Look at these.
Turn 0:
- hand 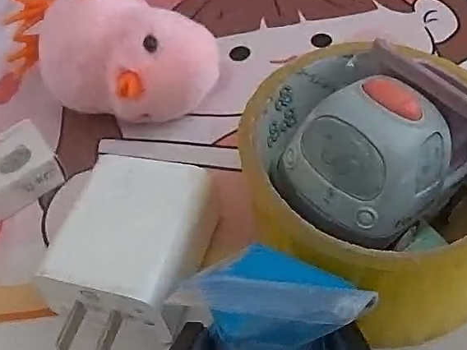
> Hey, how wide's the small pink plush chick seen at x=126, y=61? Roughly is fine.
2 inches
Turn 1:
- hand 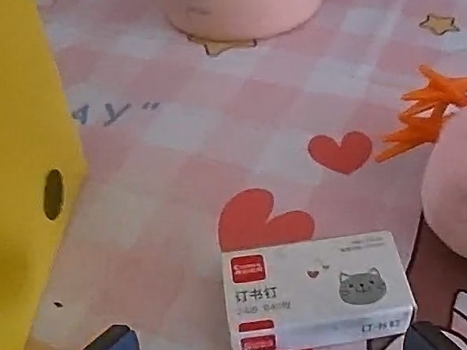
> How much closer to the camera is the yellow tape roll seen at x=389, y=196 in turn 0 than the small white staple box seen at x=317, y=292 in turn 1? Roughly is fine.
1 inch
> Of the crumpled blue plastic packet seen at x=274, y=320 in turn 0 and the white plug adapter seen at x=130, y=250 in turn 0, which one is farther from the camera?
The white plug adapter
